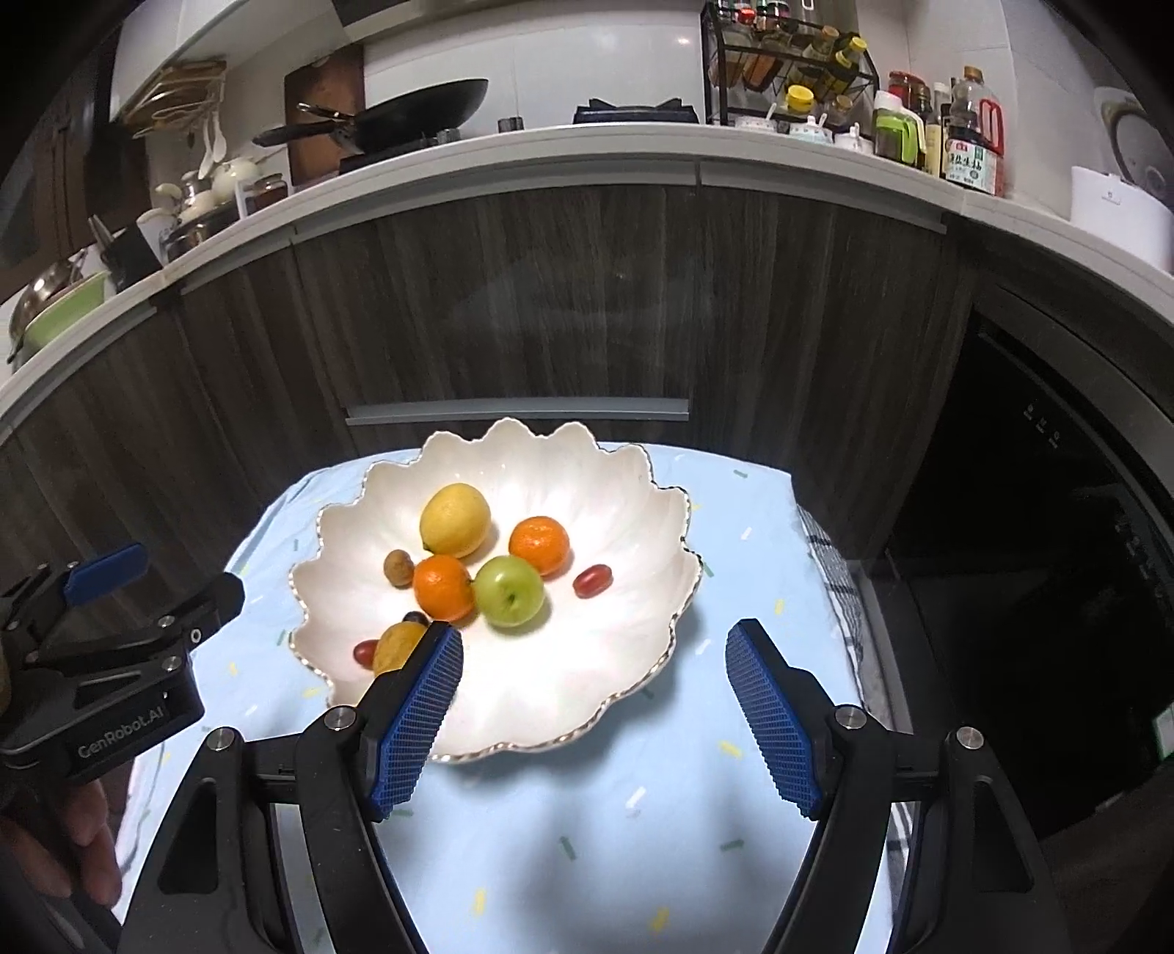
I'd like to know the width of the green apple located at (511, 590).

4.5 centimetres

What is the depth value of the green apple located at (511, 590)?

28.3 centimetres

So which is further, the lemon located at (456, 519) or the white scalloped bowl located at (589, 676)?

the lemon

